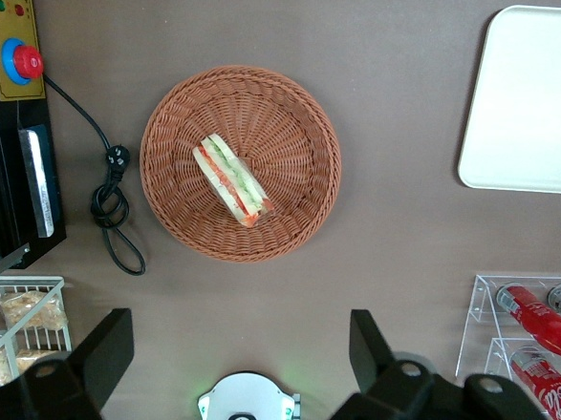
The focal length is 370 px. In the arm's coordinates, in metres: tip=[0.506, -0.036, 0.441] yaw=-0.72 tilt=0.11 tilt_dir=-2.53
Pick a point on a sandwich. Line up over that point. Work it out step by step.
Sandwich: pixel (234, 180)
Where the gripper would land: (269, 156)
Offset right in the picture ≈ -0.045 m
Offset up in the picture ≈ -0.020 m
Picture right, in the arm's axes = (cos(yaw), sin(yaw)) = (cos(-0.72), sin(-0.72)) = (0.752, -0.659)
Picture up, in the arm's axes = (-sin(yaw), cos(yaw)) = (0.659, 0.752)
Move = offset right * picture right + offset up * picture up = -0.045 * (0.752, -0.659) + (-0.020) * (0.659, 0.752) = (-0.047, 0.015) m
Target = tip + move = (0.506, -0.036) + (-0.047, 0.015) = (0.459, -0.021) m
Distance to move = sqrt((-0.047)^2 + 0.015^2) = 0.049 m
Already lined up (within 0.02 m)? 0.049 >= 0.02, so no
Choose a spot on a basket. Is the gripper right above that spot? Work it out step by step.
Basket: pixel (288, 118)
Where the gripper would land: (269, 156)
Offset right in the picture ≈ 0.029 m
Offset up in the picture ≈ 0.056 m
Picture right, in the arm's axes = (cos(yaw), sin(yaw)) = (cos(-0.72), sin(-0.72)) = (0.752, -0.659)
Picture up, in the arm's axes = (-sin(yaw), cos(yaw)) = (0.659, 0.752)
Move = offset right * picture right + offset up * picture up = 0.029 * (0.752, -0.659) + 0.056 * (0.659, 0.752) = (0.059, 0.023) m
Target = tip + move = (0.506, -0.036) + (0.059, 0.023) = (0.565, -0.013) m
Distance to move = sqrt(0.059^2 + 0.023^2) = 0.063 m
Lined up (within 0.02 m)? 0.063 >= 0.02, so no
